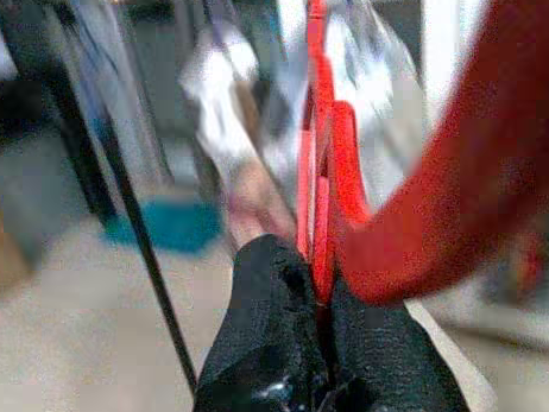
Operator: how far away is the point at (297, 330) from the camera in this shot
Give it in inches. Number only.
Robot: 2.6
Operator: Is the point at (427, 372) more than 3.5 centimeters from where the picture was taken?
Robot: Yes
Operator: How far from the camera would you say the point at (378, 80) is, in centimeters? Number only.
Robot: 44.0
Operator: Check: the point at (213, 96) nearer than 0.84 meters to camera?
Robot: Yes
